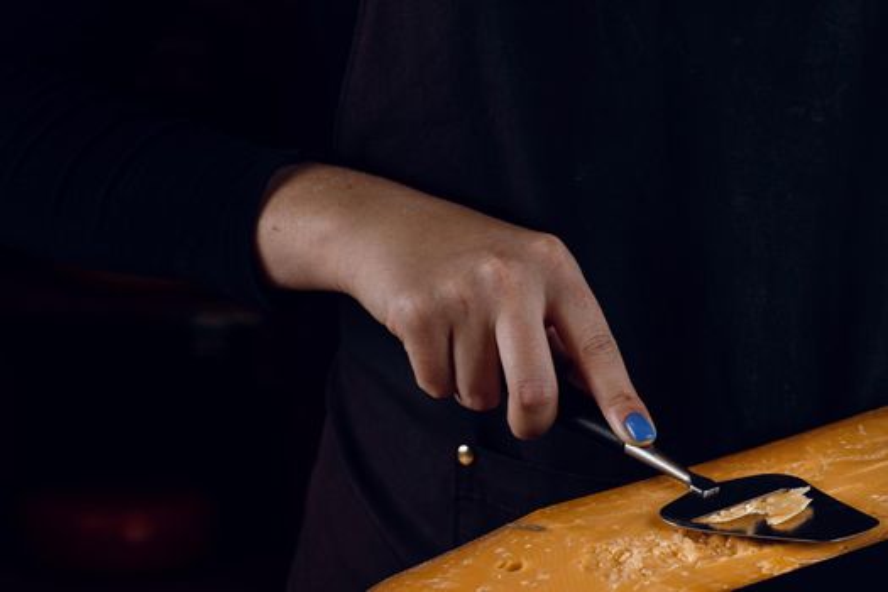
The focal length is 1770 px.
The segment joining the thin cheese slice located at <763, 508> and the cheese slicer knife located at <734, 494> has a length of 0.8 inches.
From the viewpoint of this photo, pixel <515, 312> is 30.4 inches away.
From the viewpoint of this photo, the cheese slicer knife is 32.3 inches away.
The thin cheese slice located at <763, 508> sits 31.6 inches from the camera.
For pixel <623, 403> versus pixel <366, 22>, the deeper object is pixel <366, 22>.
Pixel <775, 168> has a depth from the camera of 36.0 inches.
